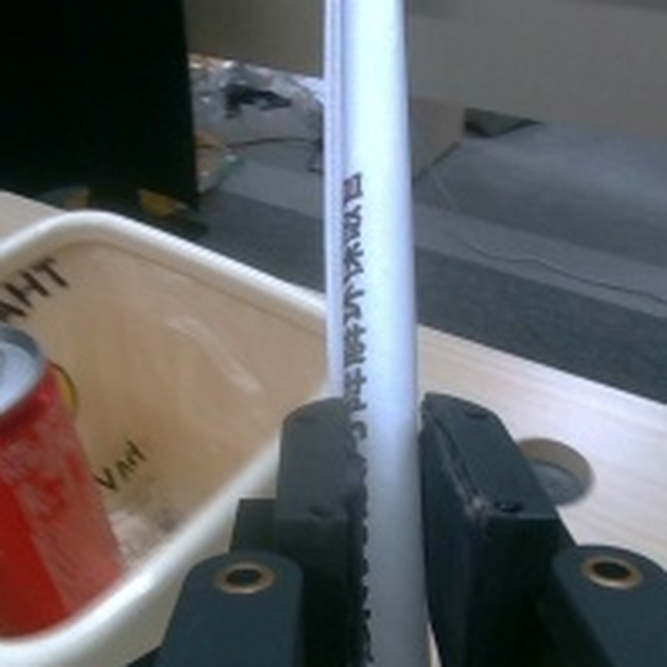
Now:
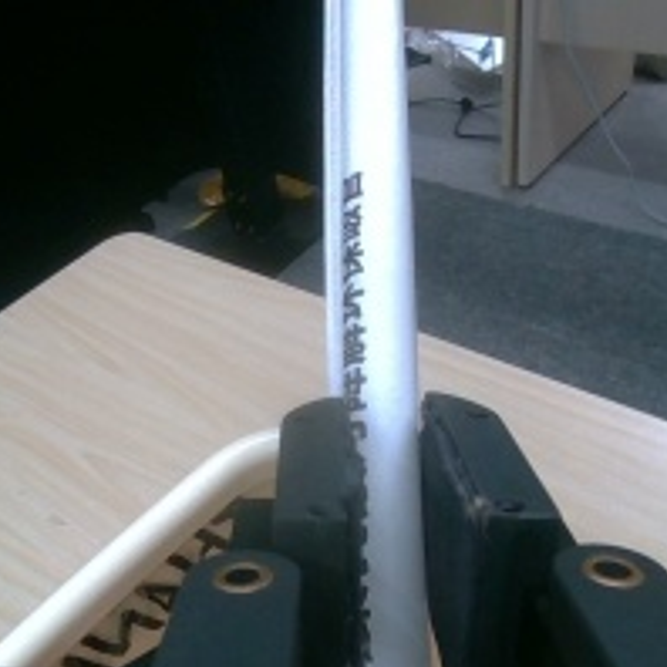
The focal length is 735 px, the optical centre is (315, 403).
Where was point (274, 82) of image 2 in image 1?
[140, 105]
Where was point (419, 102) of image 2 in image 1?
[282, 140]
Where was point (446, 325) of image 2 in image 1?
hidden
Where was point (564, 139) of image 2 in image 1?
hidden
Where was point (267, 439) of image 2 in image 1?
[70, 221]
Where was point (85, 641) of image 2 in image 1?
out of view
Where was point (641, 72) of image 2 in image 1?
[471, 128]
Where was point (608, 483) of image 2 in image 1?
hidden
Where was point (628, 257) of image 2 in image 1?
[450, 278]
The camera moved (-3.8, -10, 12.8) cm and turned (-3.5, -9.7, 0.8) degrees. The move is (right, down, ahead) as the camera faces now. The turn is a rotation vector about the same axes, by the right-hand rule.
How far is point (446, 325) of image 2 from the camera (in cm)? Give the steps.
Same point in image 1: hidden, so can't triangulate
Depth by eye ≈ 136.6 cm
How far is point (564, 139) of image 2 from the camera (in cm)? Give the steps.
Same point in image 1: hidden, so can't triangulate
Depth by eye ≈ 168.4 cm
